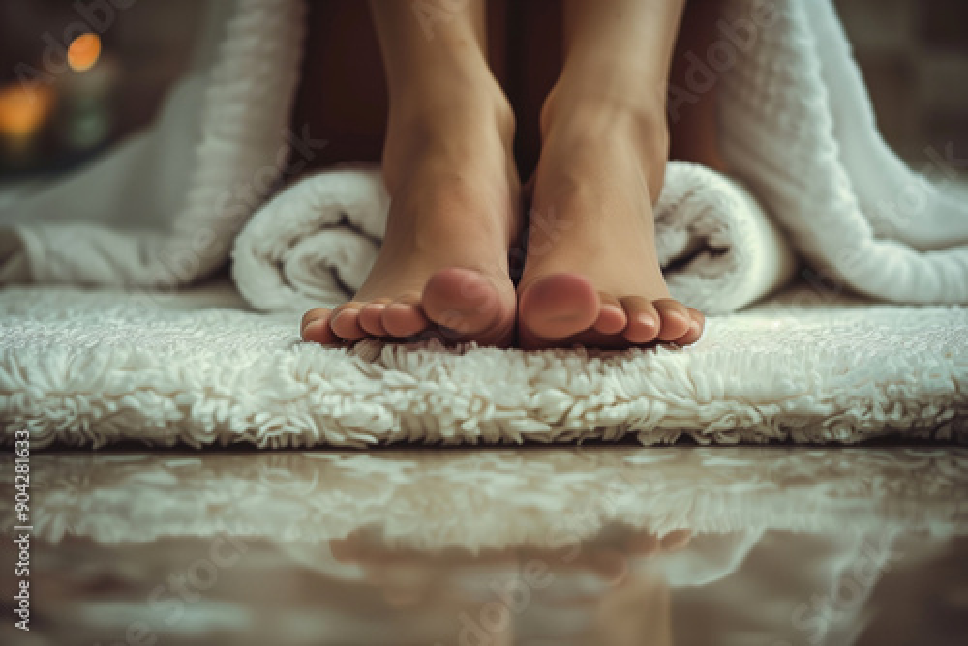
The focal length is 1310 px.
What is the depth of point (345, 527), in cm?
53.1
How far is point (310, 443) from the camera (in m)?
0.61
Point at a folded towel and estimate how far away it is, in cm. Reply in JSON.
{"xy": [357, 209], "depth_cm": 79.5}
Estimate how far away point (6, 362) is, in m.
0.61
